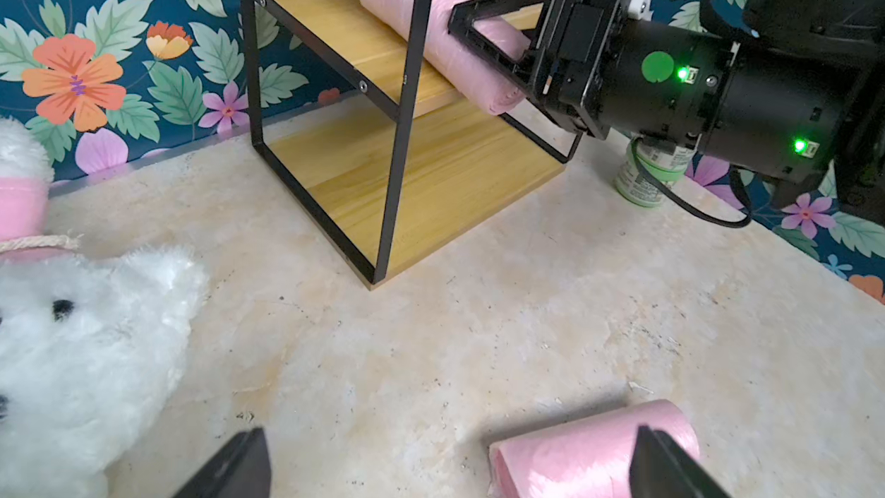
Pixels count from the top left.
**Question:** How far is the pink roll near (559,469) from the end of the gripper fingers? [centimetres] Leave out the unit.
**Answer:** 23.3

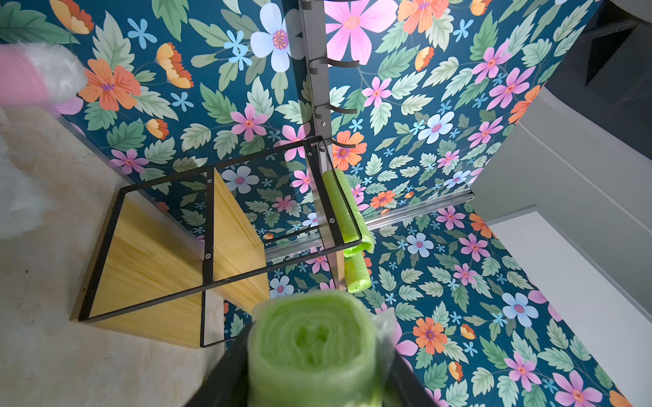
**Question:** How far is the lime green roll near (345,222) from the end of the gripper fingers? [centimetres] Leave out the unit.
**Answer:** 23.4

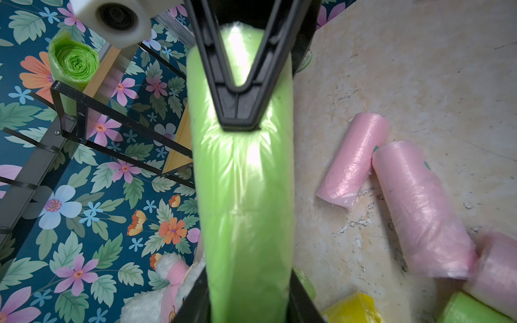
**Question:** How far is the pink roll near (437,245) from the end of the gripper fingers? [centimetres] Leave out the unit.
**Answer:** 19.1

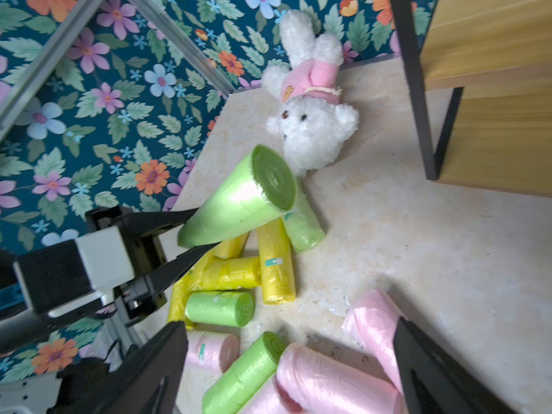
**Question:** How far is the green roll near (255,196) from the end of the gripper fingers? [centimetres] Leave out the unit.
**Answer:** 8.2

